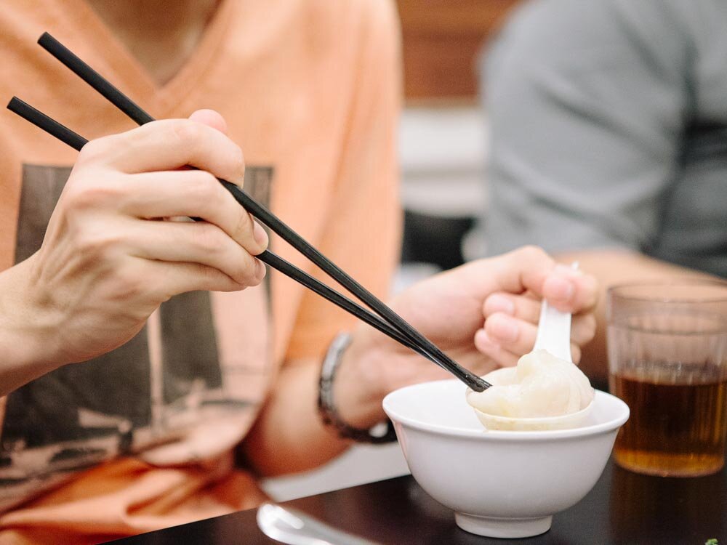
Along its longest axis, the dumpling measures 2.2 inches.
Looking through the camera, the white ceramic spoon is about 24.8 inches away.
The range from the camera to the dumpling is 21.4 inches.
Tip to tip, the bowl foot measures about 1.6 inches.
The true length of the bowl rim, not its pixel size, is 4.0 inches.
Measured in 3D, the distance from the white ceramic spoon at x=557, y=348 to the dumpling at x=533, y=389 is 3.5 inches.
